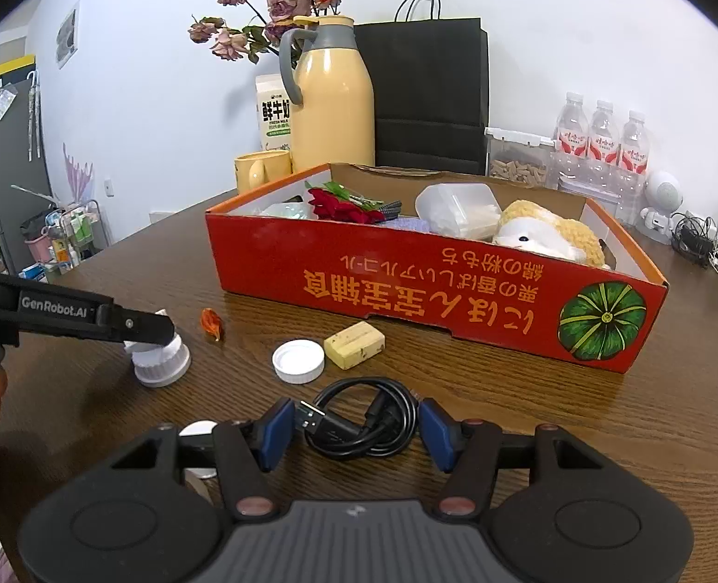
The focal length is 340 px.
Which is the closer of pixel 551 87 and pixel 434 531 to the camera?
pixel 434 531

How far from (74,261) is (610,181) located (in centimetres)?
209.7

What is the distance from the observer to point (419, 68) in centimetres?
50.3

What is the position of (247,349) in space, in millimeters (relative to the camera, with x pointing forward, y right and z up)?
(216, -74, -37)

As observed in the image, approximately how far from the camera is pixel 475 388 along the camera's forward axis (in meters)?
0.182

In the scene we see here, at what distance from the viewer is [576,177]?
19.91 inches

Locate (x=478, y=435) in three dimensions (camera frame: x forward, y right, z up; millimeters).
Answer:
(84, 33, -38)

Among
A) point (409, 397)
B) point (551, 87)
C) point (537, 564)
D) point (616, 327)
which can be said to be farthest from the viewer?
point (551, 87)

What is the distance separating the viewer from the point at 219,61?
2.519 ft

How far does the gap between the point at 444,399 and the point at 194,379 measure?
0.490 ft

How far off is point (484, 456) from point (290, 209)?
0.852ft

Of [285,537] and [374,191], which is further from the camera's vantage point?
[374,191]

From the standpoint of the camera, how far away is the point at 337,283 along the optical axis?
23.0 cm

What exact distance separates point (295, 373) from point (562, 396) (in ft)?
0.516

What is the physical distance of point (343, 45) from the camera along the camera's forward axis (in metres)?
0.438

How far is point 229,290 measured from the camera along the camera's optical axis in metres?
0.278

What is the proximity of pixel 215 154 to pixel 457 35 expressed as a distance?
0.766 m

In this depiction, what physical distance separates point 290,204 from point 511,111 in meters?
0.521

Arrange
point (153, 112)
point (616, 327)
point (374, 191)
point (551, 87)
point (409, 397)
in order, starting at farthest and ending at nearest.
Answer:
point (153, 112), point (551, 87), point (374, 191), point (616, 327), point (409, 397)

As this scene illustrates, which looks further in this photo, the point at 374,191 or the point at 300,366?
the point at 374,191

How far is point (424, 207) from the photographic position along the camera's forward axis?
334 mm

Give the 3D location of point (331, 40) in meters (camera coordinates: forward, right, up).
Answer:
(0.431, -0.041, 0.392)

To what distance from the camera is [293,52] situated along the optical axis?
0.562 m
